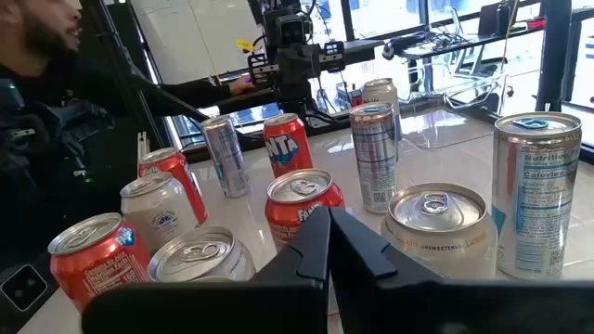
Operator: Would a person carrying the silver-topped can @ (438, 226) over to the red can @ (285, 137) have to move it toward the right or the left side of the photo?
Robot: left
Operator: Determine whether a 2 cm forward translation of the gripper leaves the fingertips short of the point level with the silver-topped can @ (438, 226). Write 1 for yes and 0 for no.
Robot: 1
Operator: From the camera's point of view, does the silver-topped can @ (438, 226) need to move closer or farther to get to the red can @ (285, 137)?
Robot: farther
Operator: Looking at the picture, is the silver-topped can @ (438, 226) down or up from the red can @ (285, 137)? Just say which.
Robot: down
